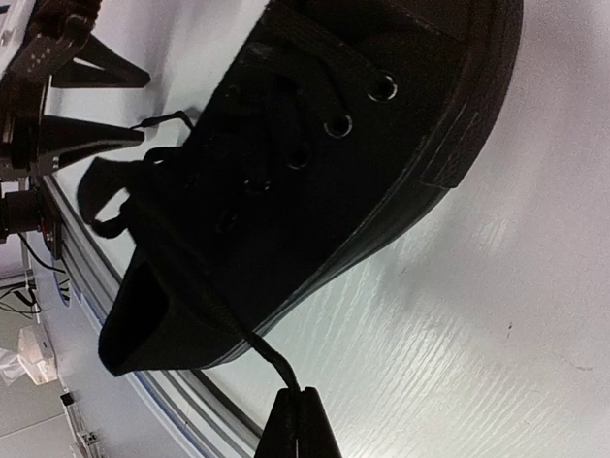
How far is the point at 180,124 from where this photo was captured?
0.635 feet

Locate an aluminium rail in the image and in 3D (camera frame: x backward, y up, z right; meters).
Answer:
(172, 405), at (-0.234, -0.145, -0.109)

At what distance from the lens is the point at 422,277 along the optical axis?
122mm

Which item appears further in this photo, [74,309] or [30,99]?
[74,309]

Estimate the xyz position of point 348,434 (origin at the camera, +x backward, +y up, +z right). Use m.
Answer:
(-0.151, -0.107, 0.023)

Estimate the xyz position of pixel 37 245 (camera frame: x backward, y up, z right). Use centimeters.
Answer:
(-47.9, -2.9, -49.2)

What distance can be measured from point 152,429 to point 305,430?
302 mm

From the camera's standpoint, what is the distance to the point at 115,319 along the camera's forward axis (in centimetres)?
14.1

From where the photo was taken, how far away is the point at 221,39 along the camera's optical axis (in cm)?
16.5

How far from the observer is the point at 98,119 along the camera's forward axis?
10.85 inches

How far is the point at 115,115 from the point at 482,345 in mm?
307

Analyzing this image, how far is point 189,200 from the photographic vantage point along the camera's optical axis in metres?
0.115

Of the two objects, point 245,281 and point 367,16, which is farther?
point 245,281

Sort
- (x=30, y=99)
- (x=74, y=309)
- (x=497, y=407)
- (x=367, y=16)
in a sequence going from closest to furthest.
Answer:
1. (x=367, y=16)
2. (x=497, y=407)
3. (x=30, y=99)
4. (x=74, y=309)

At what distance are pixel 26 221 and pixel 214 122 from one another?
0.454 m

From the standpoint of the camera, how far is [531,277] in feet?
0.319

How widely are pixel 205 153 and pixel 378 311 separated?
3.62 inches

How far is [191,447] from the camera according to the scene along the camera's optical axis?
22.6 cm
